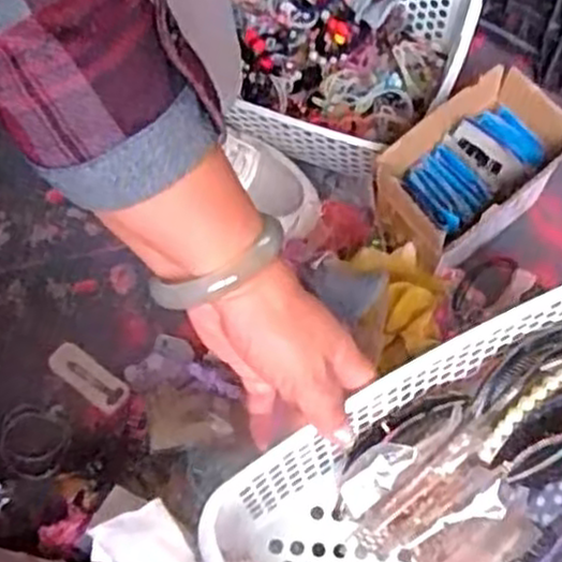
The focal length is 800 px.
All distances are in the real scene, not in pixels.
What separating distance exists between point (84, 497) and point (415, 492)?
0.294 metres

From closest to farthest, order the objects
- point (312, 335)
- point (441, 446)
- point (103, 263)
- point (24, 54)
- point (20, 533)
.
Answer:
point (24, 54) < point (312, 335) < point (441, 446) < point (20, 533) < point (103, 263)

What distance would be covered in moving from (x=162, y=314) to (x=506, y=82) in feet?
1.162

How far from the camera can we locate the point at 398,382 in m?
0.464

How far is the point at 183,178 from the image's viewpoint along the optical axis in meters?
0.373

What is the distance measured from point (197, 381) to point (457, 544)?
0.844ft

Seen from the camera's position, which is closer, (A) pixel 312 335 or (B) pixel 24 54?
(B) pixel 24 54

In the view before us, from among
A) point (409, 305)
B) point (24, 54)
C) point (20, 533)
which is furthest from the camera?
point (20, 533)

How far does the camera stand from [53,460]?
2.225 ft

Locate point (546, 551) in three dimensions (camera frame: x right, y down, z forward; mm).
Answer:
(157, 160, 471)

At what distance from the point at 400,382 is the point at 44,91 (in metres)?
0.252

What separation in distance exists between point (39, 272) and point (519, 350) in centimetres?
44.3

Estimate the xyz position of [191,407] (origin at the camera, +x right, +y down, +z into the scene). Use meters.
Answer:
(-0.072, 0.101, 0.646)

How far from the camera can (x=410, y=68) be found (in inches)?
29.89

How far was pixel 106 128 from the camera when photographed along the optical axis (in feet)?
1.158

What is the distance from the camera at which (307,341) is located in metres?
0.407

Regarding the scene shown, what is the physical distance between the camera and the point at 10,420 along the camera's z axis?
690 millimetres

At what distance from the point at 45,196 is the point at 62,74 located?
0.448 m

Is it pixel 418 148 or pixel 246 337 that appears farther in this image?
pixel 418 148

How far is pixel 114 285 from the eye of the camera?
0.728 m

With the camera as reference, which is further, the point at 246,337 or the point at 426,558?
the point at 426,558

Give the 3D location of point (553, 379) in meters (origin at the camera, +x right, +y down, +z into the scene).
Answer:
(0.169, 0.061, 0.493)

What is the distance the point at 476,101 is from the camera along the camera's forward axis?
634 mm
